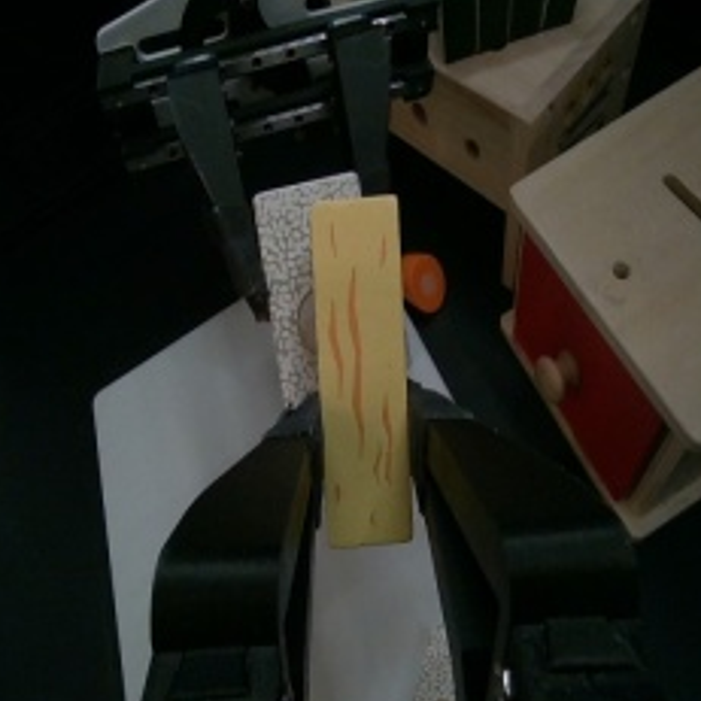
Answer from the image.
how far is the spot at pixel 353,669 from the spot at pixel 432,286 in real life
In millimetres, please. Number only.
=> 225
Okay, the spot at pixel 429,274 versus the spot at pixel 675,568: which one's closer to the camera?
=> spot at pixel 675,568
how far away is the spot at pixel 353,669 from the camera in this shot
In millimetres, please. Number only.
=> 288
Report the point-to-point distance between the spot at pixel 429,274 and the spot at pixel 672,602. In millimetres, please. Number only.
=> 235
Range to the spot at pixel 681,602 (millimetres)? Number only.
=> 288
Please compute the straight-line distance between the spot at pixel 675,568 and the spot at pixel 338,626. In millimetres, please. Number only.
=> 211
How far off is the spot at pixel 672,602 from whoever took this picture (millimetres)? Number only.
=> 288
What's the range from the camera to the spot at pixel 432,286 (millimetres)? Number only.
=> 398
